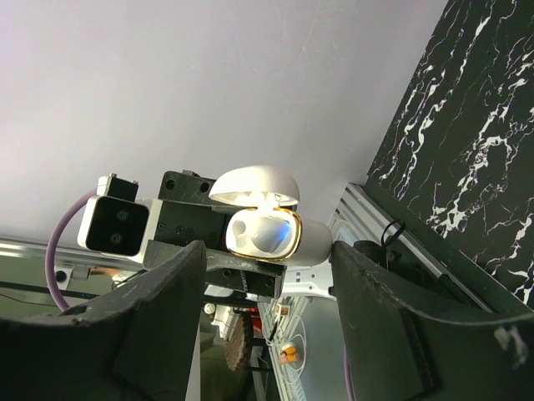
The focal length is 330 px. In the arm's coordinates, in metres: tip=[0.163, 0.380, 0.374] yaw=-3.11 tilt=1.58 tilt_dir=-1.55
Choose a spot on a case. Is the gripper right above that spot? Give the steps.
Case: pixel (313, 238)
Going straight down, the gripper lands at: (266, 246)
Error right in the picture: about 0.022 m
Error up in the picture: about -0.007 m, ignoring height (the point only appears above the landing spot because of the viewpoint)
Picture right, in the arm's axes = (cos(yaw), sin(yaw)) = (cos(-3.11), sin(-3.11)) = (-1.000, -0.032)
Picture up, in the arm's axes = (-sin(yaw), cos(yaw)) = (0.032, -1.000)
Move = error right * picture right + error up * picture up = 0.022 * (-1.000, -0.032) + (-0.007) * (0.032, -1.000) = (-0.022, 0.006) m
New position = tip + move = (0.163, 0.380) + (-0.022, 0.006) = (0.141, 0.386) m
Distance to move = sqrt((-0.022)^2 + 0.006^2) = 0.023 m
Lined up (within 0.02 m)? 0.023 >= 0.02, so no
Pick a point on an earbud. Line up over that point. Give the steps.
Earbud: pixel (271, 233)
Going straight down, the gripper lands at: (266, 246)
Error right in the picture: about 0.017 m
Error up in the picture: about -0.006 m, ignoring height (the point only appears above the landing spot because of the viewpoint)
Picture right, in the arm's axes = (cos(yaw), sin(yaw)) = (cos(-3.11), sin(-3.11)) = (-1.000, -0.032)
Picture up, in the arm's axes = (-sin(yaw), cos(yaw)) = (0.032, -1.000)
Move = error right * picture right + error up * picture up = 0.017 * (-1.000, -0.032) + (-0.006) * (0.032, -1.000) = (-0.017, 0.005) m
New position = tip + move = (0.163, 0.380) + (-0.017, 0.005) = (0.146, 0.385) m
Distance to move = sqrt((-0.017)^2 + 0.005^2) = 0.018 m
Lined up already (within 0.02 m)? 0.018 < 0.02, so yes
